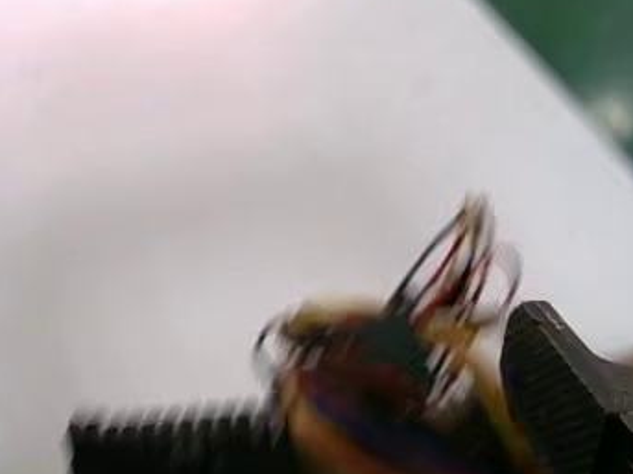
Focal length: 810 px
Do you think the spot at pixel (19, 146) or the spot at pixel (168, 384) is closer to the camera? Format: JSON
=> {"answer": "spot at pixel (168, 384)"}
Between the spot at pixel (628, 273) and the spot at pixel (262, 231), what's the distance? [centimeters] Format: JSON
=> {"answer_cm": 26.2}
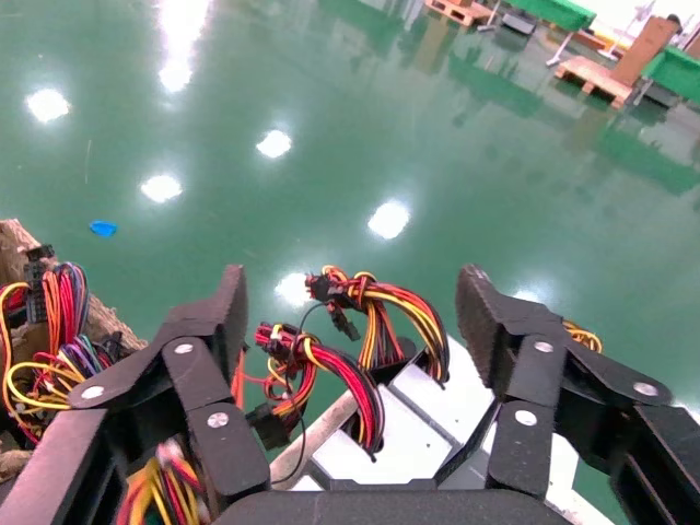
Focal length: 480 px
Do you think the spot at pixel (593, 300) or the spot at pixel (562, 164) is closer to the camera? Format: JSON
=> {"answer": "spot at pixel (593, 300)"}
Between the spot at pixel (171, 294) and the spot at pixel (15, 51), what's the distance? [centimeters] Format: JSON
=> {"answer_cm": 170.7}
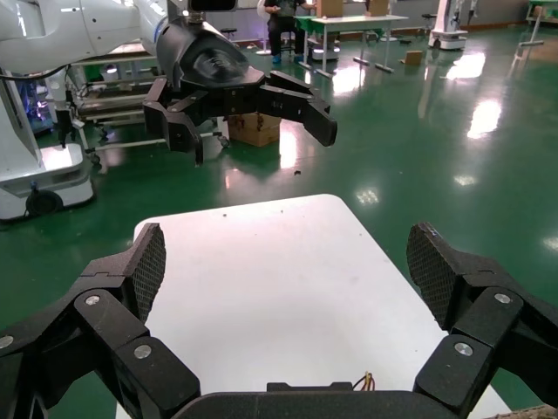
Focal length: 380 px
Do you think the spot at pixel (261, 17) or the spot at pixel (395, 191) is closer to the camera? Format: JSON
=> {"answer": "spot at pixel (395, 191)"}
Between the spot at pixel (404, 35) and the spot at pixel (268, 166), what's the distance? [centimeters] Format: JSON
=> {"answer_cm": 628.5}
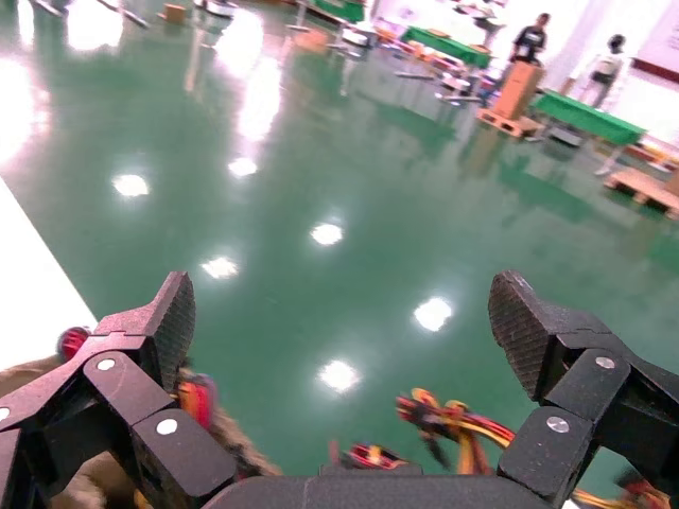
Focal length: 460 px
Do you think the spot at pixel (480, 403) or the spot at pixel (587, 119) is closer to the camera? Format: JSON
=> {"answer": "spot at pixel (480, 403)"}
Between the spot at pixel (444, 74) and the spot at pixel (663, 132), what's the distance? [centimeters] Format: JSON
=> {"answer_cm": 348.6}
